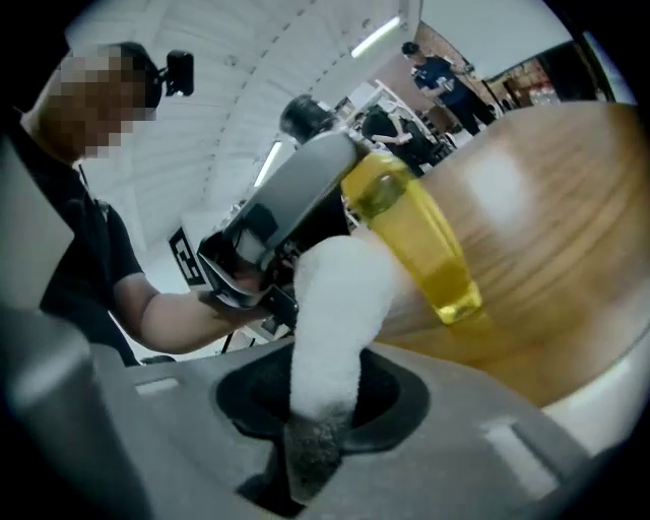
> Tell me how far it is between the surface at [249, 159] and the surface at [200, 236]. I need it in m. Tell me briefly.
It comes to 1.93m.
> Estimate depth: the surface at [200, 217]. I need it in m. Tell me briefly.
Around 2.47m.
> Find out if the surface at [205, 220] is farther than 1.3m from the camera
yes
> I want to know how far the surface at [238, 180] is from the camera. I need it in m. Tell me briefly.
It's roughly 3.07m from the lens.
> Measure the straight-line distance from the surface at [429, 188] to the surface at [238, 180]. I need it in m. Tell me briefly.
The distance is about 3.98m.
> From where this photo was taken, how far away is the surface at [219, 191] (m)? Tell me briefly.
The depth is 2.82m.
